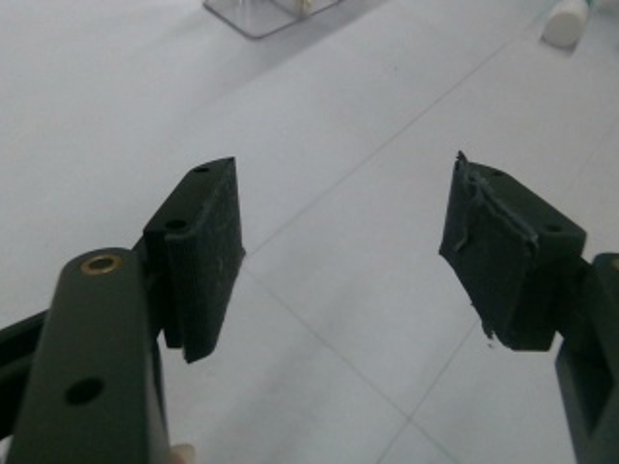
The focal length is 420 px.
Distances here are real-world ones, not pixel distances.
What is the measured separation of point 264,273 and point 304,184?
5.5cm

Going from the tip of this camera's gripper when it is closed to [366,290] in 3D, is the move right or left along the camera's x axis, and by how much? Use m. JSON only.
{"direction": "right", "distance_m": 0.019}

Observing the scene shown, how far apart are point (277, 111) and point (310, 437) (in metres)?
0.172

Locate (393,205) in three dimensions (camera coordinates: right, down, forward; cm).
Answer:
(4.3, -1.3, 21.3)

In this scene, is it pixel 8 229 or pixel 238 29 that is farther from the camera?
pixel 238 29

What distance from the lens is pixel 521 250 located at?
0.082 meters

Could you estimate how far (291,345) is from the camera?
0.553 feet

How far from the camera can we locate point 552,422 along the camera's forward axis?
161mm

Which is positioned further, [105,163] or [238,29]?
[238,29]

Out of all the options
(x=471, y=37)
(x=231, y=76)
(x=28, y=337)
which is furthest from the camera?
(x=471, y=37)

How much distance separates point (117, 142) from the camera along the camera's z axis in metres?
0.217

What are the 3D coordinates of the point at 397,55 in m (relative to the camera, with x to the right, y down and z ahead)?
(0.060, -0.121, 0.284)

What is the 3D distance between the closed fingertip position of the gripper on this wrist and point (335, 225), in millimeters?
95

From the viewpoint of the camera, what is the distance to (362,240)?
7.85 inches

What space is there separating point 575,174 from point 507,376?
136mm

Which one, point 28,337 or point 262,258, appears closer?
point 28,337

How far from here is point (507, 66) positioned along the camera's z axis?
0.956 ft

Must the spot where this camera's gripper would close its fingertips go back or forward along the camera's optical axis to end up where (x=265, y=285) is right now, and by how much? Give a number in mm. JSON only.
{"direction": "forward", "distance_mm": 74}

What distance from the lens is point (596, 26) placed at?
1.107 ft

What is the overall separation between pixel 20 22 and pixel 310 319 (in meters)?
0.262

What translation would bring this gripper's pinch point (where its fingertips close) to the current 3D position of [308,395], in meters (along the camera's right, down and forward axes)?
(-0.006, 0.066, 0.051)

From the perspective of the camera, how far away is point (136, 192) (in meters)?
0.201

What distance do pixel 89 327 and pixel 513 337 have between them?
0.261ft

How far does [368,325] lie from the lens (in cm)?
17.6

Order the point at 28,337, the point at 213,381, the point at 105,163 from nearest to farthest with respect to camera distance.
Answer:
the point at 28,337, the point at 213,381, the point at 105,163

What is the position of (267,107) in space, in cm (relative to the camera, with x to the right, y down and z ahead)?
(-2.4, -7.2, 24.3)

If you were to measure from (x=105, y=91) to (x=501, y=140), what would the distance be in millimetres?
231
